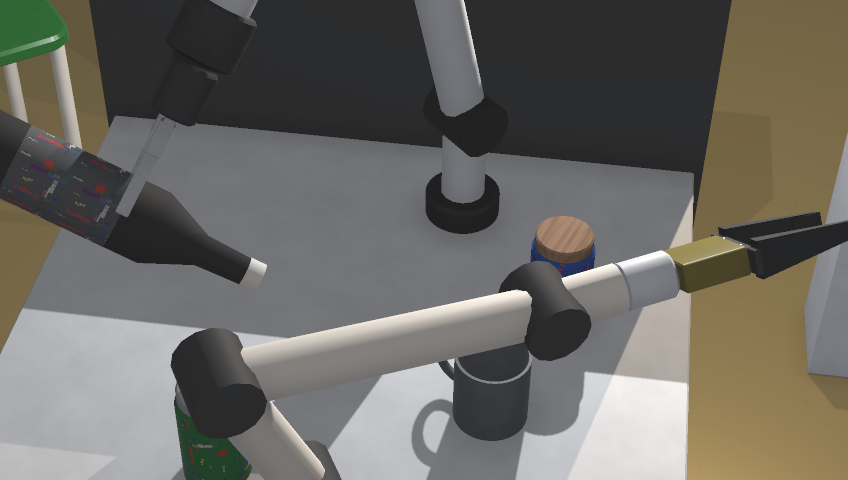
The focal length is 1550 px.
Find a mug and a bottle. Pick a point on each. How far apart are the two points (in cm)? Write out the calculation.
Mug: at (490, 400), depth ≈ 152.7 cm
Bottle: at (94, 201), depth ≈ 145.6 cm
Difference in the image plane ≈ 42.2 cm
Depth difference = 152.7 - 145.6 = 7.1 cm
Straight-line distance = sqrt(difference in the image plane^2 + depth difference^2) = sqrt(42.2^2 + 7.1^2) = 42.8 cm
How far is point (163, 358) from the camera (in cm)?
164.8
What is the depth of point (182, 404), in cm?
143.7
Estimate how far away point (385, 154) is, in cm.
191.1
